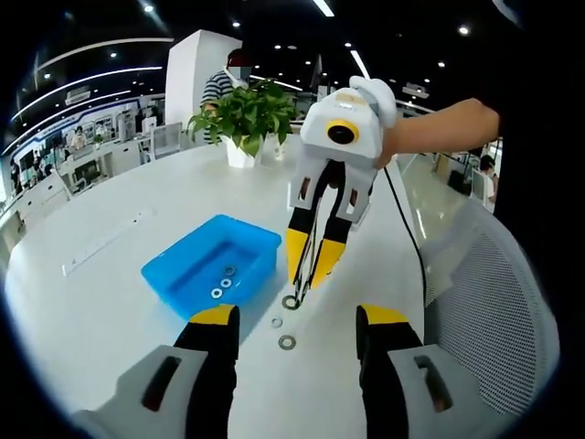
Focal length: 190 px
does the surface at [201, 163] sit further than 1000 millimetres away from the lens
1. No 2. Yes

1

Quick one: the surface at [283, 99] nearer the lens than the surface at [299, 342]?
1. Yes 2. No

2

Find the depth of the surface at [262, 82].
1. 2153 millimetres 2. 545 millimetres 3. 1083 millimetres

2

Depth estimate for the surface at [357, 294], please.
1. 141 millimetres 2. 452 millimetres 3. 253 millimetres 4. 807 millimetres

3

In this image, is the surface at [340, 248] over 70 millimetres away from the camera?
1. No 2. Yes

2

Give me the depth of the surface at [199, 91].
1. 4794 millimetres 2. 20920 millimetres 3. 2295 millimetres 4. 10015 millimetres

3

